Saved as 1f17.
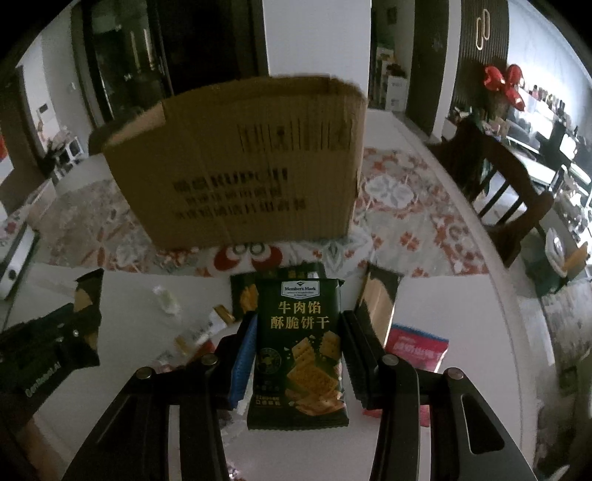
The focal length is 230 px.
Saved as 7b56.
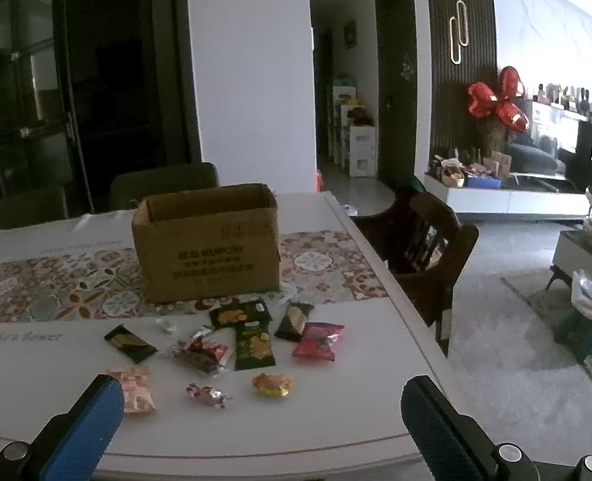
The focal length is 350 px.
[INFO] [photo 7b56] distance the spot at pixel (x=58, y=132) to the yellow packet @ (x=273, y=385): 198 cm.
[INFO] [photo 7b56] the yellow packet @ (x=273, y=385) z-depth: 38 cm.
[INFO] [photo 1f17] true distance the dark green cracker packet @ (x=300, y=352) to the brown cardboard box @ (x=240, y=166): 14 cm.
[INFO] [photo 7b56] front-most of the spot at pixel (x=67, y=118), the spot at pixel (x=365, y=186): The spot at pixel (x=67, y=118).
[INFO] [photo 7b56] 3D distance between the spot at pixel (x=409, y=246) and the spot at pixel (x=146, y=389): 77 cm.
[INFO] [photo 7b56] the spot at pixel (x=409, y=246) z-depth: 93 cm.
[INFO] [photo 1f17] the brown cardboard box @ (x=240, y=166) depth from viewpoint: 16 cm.
